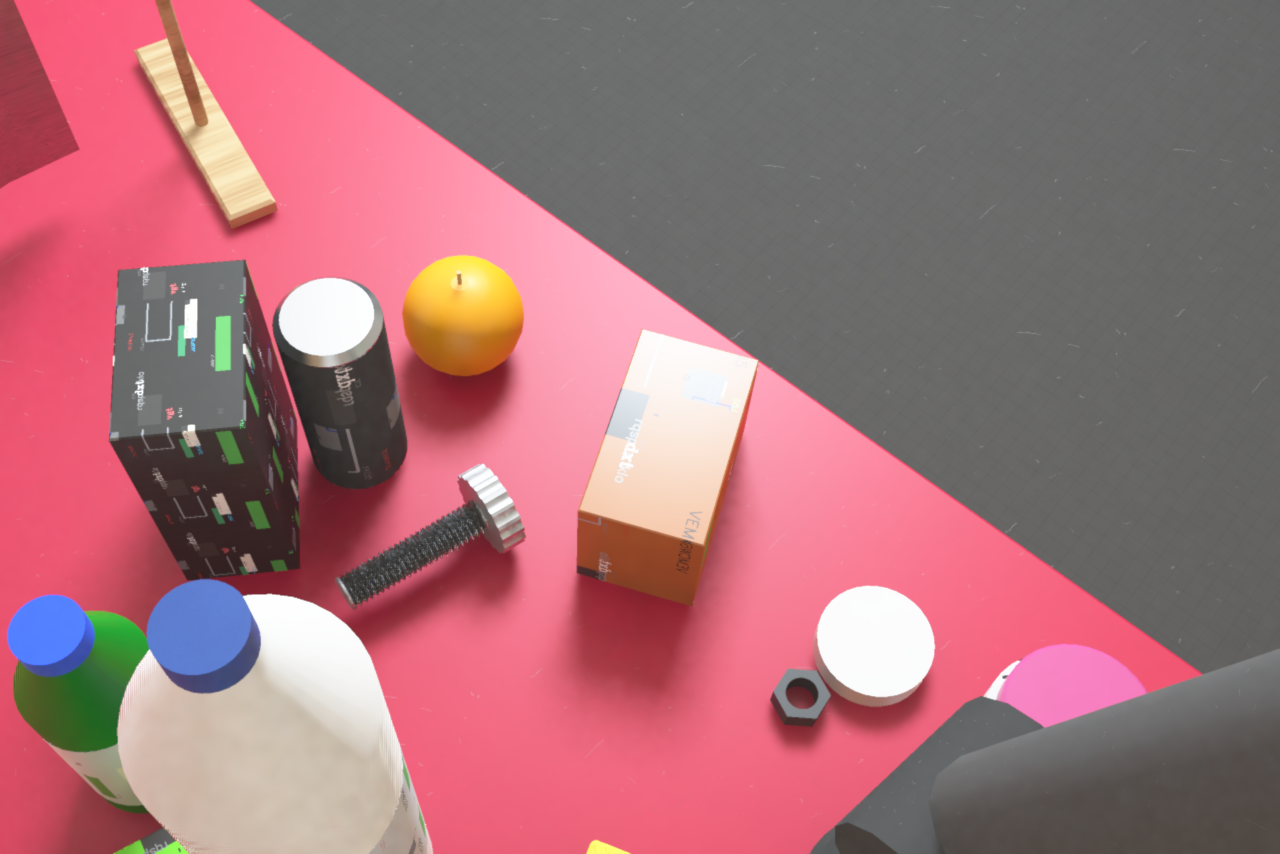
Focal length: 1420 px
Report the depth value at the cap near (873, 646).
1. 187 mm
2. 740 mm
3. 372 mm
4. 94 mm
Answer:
2. 740 mm
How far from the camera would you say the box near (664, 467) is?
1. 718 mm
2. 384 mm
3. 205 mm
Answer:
1. 718 mm
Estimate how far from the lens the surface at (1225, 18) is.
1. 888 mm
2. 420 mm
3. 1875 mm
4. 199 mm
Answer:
3. 1875 mm
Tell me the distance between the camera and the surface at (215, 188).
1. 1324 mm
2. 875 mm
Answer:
2. 875 mm
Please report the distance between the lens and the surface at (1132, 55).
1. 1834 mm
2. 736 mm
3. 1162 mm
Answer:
1. 1834 mm
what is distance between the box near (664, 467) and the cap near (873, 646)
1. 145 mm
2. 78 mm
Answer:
1. 145 mm
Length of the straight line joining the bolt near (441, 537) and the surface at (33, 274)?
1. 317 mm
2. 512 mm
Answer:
1. 317 mm
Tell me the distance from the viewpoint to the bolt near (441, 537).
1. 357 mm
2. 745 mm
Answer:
2. 745 mm
